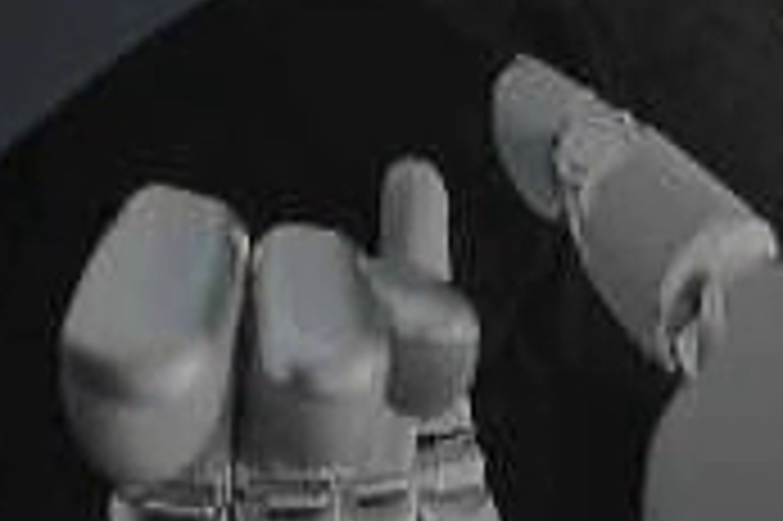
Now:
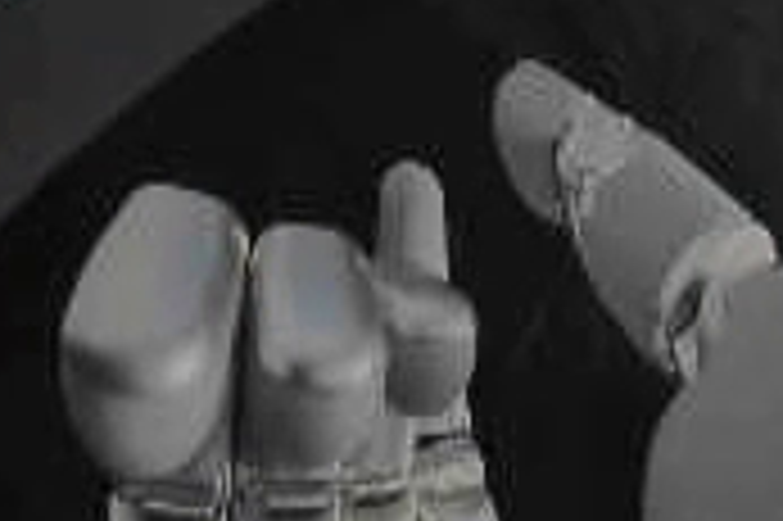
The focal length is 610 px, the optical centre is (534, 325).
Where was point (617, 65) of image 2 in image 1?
[594, 64]
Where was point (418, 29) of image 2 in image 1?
[394, 19]
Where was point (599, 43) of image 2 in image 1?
[576, 40]
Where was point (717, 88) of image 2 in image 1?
[694, 90]
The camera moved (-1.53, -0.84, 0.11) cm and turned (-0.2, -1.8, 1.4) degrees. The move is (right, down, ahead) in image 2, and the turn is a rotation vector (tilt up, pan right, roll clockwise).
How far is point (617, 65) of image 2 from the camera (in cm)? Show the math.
Match in image 1: (594, 64)
Lens distortion: too large to triangulate
Depth ≈ 91.0 cm
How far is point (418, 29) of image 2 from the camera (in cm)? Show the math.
Match in image 1: (394, 19)
Lens distortion: too large to triangulate
Depth ≈ 70.3 cm
